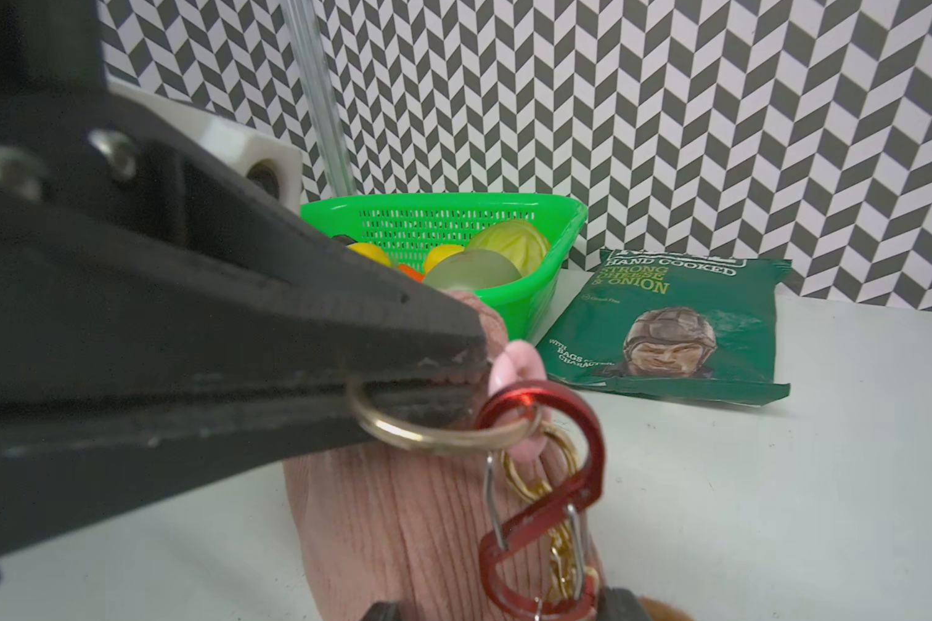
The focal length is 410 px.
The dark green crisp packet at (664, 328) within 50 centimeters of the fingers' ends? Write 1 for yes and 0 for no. 1
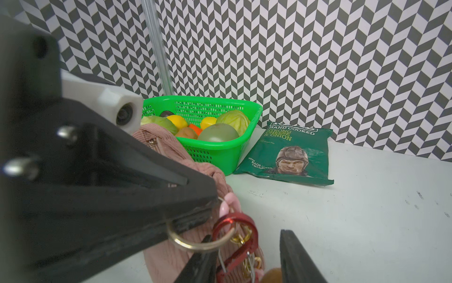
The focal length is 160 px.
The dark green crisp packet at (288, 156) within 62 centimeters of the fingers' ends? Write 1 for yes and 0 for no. 1
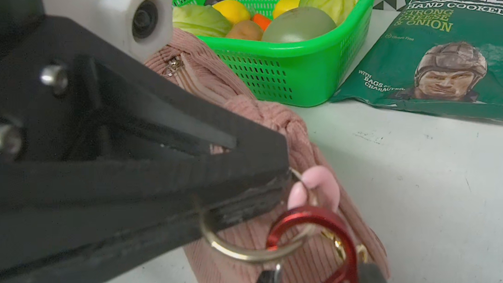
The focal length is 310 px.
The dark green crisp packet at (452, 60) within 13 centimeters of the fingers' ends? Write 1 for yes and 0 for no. 0
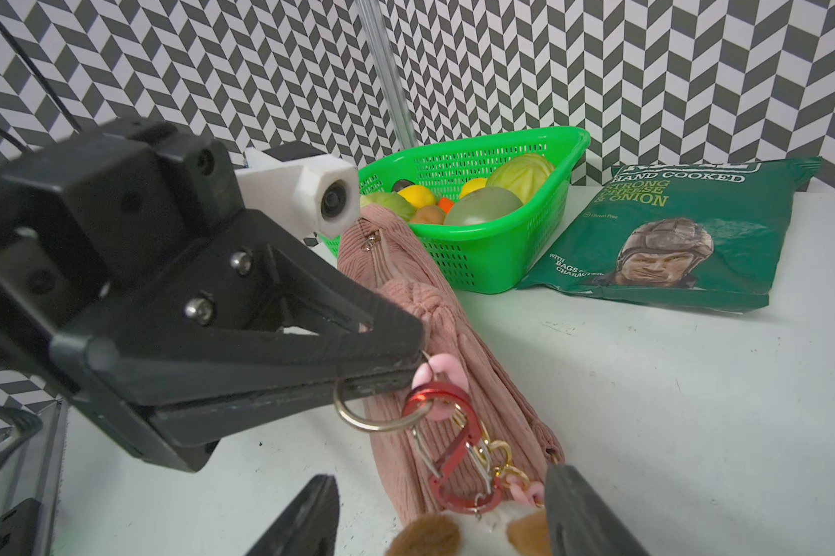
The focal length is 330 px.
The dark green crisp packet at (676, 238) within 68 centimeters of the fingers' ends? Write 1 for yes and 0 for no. 1
